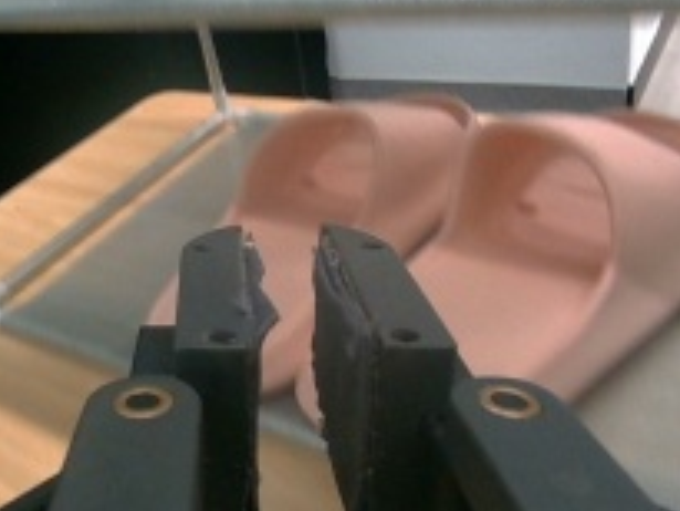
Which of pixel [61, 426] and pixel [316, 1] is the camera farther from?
Pixel [61, 426] is further.

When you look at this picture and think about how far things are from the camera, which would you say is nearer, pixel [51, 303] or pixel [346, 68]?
Pixel [51, 303].

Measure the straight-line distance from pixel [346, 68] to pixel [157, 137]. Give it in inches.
Looks like 59.0 inches.

